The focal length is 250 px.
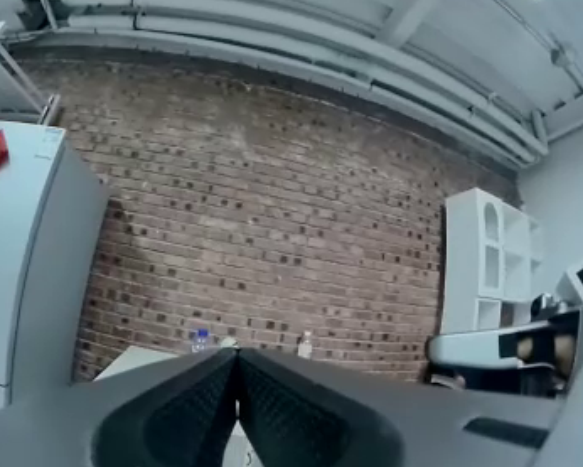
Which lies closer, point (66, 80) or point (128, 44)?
point (66, 80)

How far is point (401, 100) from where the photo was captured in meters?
1.670

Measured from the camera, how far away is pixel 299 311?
134.1 centimetres

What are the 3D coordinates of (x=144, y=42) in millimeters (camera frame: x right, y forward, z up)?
(-923, 1276, 1305)

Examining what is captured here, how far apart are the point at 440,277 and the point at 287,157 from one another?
1301 millimetres

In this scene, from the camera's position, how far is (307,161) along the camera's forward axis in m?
1.499

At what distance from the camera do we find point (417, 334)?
157.8 cm

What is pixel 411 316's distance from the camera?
1.581m

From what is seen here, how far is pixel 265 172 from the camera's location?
4.592 ft

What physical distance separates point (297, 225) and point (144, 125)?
40.87 inches

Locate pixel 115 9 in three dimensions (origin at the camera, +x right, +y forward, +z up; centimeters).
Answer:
(-97.2, 98.4, 137.9)

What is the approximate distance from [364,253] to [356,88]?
115.2 cm

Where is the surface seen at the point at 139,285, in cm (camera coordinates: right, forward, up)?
(-73.2, 108.6, -26.5)

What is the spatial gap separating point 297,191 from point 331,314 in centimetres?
70.4

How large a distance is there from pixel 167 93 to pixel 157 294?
1172 mm

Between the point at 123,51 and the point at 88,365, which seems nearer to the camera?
the point at 88,365

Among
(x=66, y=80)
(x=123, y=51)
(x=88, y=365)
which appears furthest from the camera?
(x=123, y=51)

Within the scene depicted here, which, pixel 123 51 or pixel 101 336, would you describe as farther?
pixel 123 51

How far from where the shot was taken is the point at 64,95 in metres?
1.060

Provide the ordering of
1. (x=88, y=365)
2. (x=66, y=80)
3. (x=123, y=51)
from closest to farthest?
(x=88, y=365)
(x=66, y=80)
(x=123, y=51)

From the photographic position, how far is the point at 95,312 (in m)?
0.988

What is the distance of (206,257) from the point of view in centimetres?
122.3

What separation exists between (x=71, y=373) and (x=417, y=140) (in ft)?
8.585
